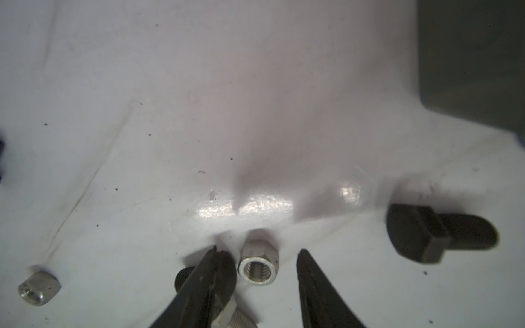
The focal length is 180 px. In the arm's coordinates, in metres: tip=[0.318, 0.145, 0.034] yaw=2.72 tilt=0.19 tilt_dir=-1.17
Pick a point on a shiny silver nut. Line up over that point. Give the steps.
Shiny silver nut: at (258, 267)
Spot straight below the gripper: (259, 227)
Gap right in the image ~ 0.000 m
Gap up in the image ~ -0.023 m
Image right, in the arm's axes = (cos(yaw), sin(yaw)) = (cos(2.72), sin(2.72)) = (-0.912, 0.409)
Image up, in the arm's axes = (-sin(yaw), cos(yaw)) = (-0.409, -0.912)
Move = gap right * image right + gap up * image up = 0.000 * (-0.912, 0.409) + (-0.023) * (-0.409, -0.912) = (0.009, 0.021) m
New position = tip + move = (0.318, 0.145) + (0.009, 0.021) = (0.327, 0.166) m
Distance to move = sqrt(0.009**2 + 0.021**2) = 0.023 m
Already lined up (within 0.02 m)? 0.023 >= 0.02, so no
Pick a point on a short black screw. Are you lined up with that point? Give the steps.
Short black screw: at (426, 233)
Spot straight below the gripper: (259, 227)
Gap right in the image ~ 0.075 m
Gap up in the image ~ 0.023 m, after correcting for the viewing angle (in raw pixels, the point is below the landing spot)
Image right, in the arm's axes = (cos(yaw), sin(yaw)) = (cos(2.72), sin(2.72)) = (-0.912, 0.409)
Image up, in the arm's axes = (-sin(yaw), cos(yaw)) = (-0.409, -0.912)
Move = gap right * image right + gap up * image up = 0.075 * (-0.912, 0.409) + 0.023 * (-0.409, -0.912) = (-0.078, 0.010) m
New position = tip + move = (0.318, 0.145) + (-0.078, 0.010) = (0.240, 0.155) m
Distance to move = sqrt((-0.078)**2 + 0.010**2) = 0.079 m
Lined up (within 0.02 m)? 0.079 >= 0.02, so no
